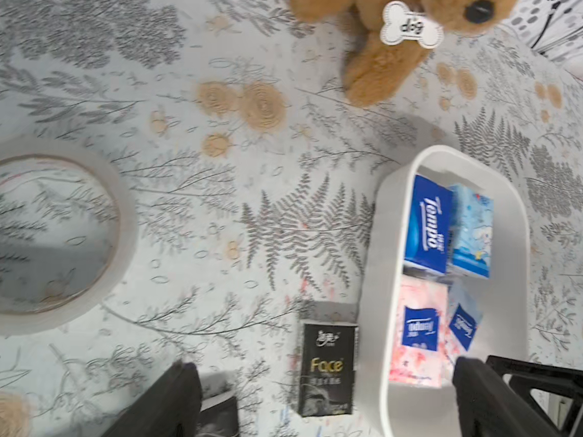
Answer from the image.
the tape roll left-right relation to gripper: Left.
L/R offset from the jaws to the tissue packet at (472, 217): Right 14 cm.
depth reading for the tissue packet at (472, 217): 32 cm.
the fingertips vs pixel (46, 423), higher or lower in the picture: Higher.
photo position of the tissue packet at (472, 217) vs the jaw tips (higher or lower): Higher.
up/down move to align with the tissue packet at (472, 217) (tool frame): Down 8 cm.
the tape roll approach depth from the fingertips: 12 cm.
